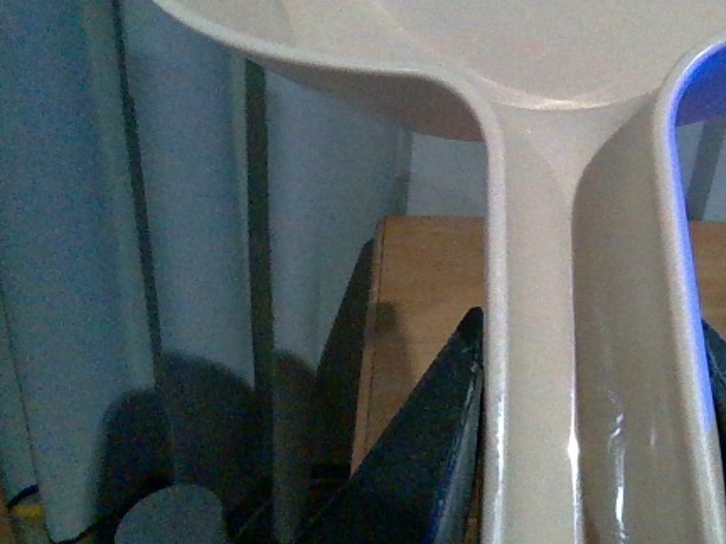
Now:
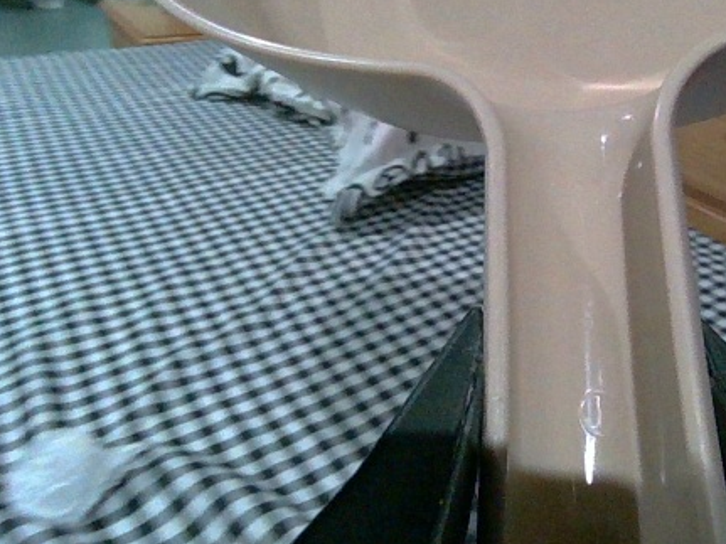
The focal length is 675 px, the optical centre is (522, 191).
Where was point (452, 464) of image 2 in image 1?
on the gripper
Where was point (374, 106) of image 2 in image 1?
[373, 104]
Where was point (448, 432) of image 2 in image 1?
on the gripper
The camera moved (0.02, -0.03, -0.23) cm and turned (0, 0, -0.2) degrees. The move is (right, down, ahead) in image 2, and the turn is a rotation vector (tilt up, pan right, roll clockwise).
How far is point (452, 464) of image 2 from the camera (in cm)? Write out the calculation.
Same point in image 1: it moves with the camera, so can't triangulate
Estimated depth ≈ 6.9 cm
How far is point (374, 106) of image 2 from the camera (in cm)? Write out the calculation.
Same point in image 1: (373, 104)
Lens distortion: small
With the camera's turn undone = (373, 104) rotated by (0, 0, 0.2) degrees = (373, 103)
Shift in y = 103 - 106 = -3 px, too small to triangulate
Estimated depth ≈ 11.8 cm
